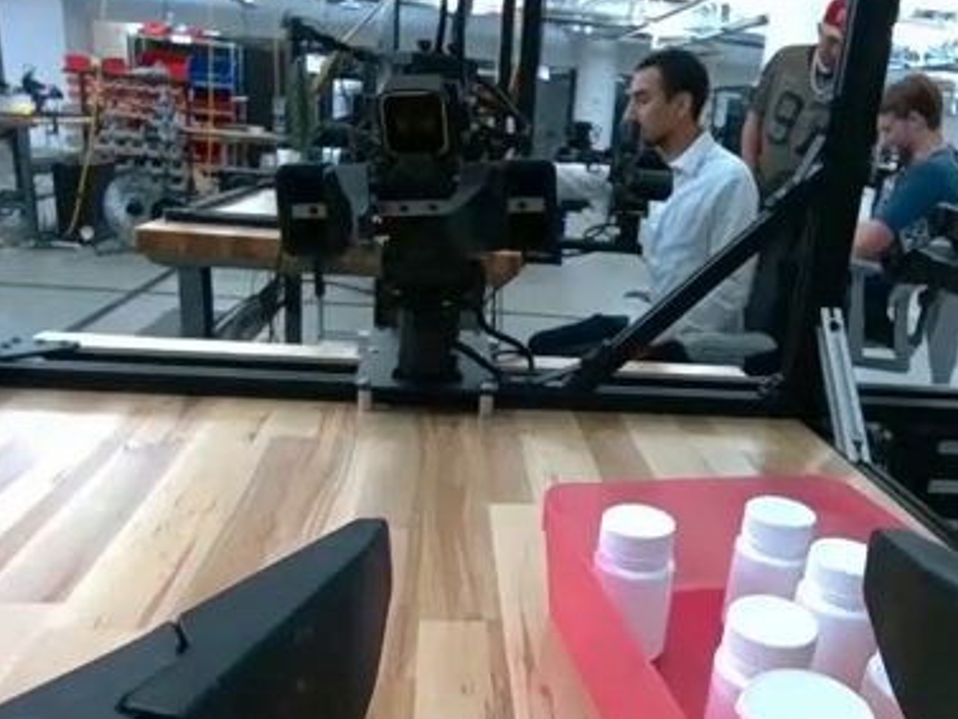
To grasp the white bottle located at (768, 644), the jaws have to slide right.
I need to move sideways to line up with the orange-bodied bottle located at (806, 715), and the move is 7cm to the right.
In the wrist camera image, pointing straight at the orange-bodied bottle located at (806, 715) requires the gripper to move down.
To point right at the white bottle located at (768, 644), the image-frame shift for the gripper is down.
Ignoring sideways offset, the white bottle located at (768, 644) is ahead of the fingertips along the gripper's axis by 17cm.
